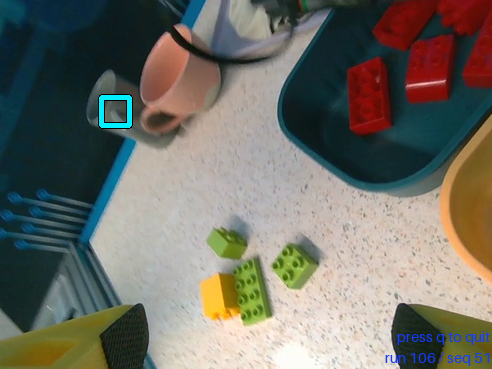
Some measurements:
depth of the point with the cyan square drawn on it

17.4 inches

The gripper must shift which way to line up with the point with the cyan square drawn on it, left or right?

left

